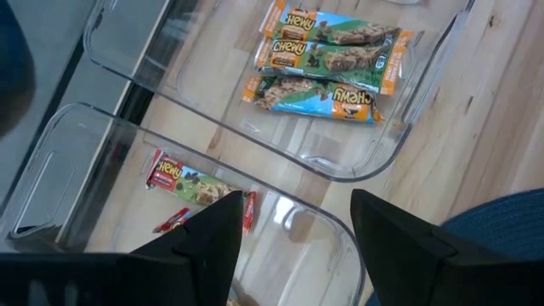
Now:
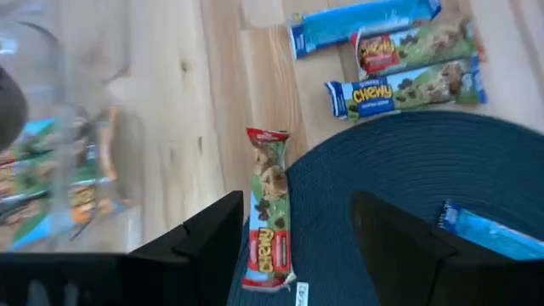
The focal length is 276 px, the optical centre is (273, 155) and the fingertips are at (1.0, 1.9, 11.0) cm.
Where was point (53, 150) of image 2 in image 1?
[345, 46]
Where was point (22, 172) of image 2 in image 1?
[310, 51]
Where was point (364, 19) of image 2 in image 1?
out of view
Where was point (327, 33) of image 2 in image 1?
out of view
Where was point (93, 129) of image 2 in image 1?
[387, 43]
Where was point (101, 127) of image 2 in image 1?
[396, 42]
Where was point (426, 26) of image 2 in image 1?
out of view
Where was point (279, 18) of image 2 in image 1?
out of view
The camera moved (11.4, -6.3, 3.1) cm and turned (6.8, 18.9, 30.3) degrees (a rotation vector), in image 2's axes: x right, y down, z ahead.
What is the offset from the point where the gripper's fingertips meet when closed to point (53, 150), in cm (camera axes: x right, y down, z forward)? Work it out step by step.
Match in image 1: (345, 46)
Lens distortion: small
Without the rotation = (345, 46) rotated by (-6.8, -18.9, -30.3) degrees = (202, 84)
Shift in x = 202 − 53 = 149 px
Pixels from centre = 202 − 273 = -71 px
Depth = (focal length × move right − pixels from centre × move ahead) / shift = (276 × 11.4 − (-71) × 3.1) / 149 = (3146.4 − (-220.1)) / 149 = 3366.5 / 149 = 22.6 cm
Right of the camera ≈ -18.3 cm
Down from the camera ≈ -0.5 cm
From the fingertips = (right, down, depth) − fingertips = (-18.3, -0.5, 22.6) − (1.0, 1.9, 11.0) = (-19.3, -2.4, 11.6) cm
If I closed now, would that point be between the fingertips? no
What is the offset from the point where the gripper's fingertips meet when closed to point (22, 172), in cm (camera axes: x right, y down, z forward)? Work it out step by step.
Match in image 1: (310, 51)
Lens distortion: small
Without the rotation = (310, 51) rotated by (-6.8, -18.9, -30.3) degrees = (173, 102)
Shift in x = 173 − 22 = 151 px
Pixels from centre = 173 − 273 = -100 px
Depth = (focal length × move right − pixels from centre × move ahead) / shift = (276 × 11.4 − (-100) × 3.1) / 151 = (3146.4 − (-310)) / 151 = 3456.4 / 151 = 22.9 cm
Right of the camera ≈ -21.2 cm
Down from the camera ≈ 1.4 cm
From the fingertips = (right, down, depth) − fingertips = (-21.2, 1.4, 22.9) − (1.0, 1.9, 11.0) = (-22.2, -0.5, 11.9) cm
If I closed now, would that point be between the fingertips? no
